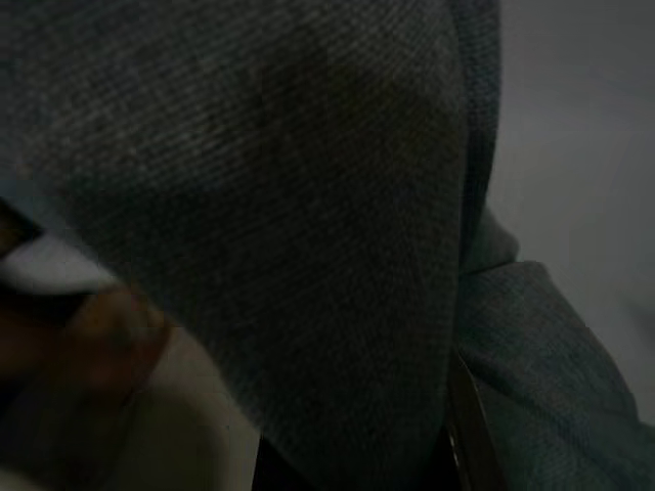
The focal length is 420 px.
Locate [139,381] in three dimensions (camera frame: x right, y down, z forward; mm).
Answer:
(-411, 295, 893)

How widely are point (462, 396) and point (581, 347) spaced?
0.06 meters

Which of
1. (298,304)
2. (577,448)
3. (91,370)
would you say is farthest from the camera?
(91,370)

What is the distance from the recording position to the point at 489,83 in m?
0.07

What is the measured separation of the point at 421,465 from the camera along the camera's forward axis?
2.52 inches

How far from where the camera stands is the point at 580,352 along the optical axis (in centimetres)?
10.6

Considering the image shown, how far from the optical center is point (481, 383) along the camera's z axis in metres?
0.10

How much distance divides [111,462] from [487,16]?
1.03 m

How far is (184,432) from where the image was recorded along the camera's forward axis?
2.815ft

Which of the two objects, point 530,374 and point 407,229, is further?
point 530,374

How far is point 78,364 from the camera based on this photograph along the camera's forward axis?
870mm

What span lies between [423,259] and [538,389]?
0.06 m

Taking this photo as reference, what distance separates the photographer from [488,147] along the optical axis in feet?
0.24

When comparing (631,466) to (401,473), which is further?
(631,466)

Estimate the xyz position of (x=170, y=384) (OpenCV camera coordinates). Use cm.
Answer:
(-34.3, 29.9, 88.9)

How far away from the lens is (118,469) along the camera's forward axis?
0.84 metres

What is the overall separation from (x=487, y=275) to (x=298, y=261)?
70 mm

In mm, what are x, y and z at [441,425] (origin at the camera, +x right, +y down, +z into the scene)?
(17, 28, 65)

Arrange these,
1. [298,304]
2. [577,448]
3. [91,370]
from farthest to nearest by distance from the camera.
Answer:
[91,370]
[577,448]
[298,304]

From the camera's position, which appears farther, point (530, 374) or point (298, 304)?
point (530, 374)

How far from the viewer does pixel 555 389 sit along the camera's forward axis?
0.10 m

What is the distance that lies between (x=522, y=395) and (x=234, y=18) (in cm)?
9.3

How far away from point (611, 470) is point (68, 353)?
983 millimetres
